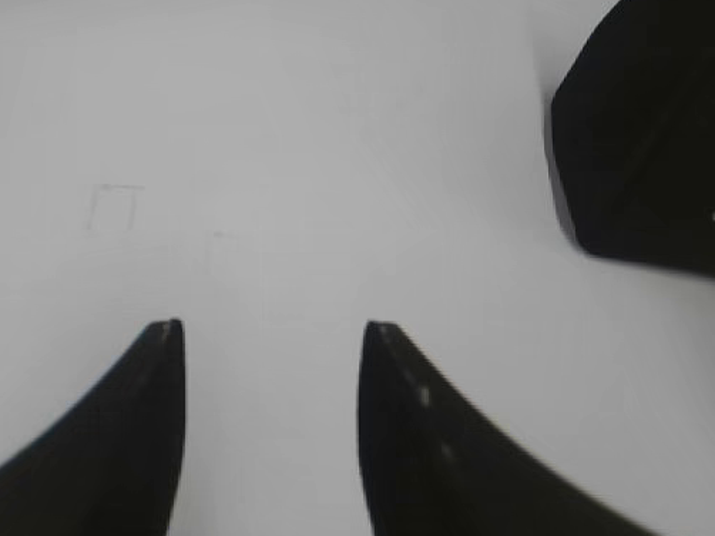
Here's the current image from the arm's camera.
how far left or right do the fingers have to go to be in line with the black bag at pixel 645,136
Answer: Right: 16.6 centimeters.
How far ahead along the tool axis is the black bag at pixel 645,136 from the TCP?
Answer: About 20.1 centimeters.
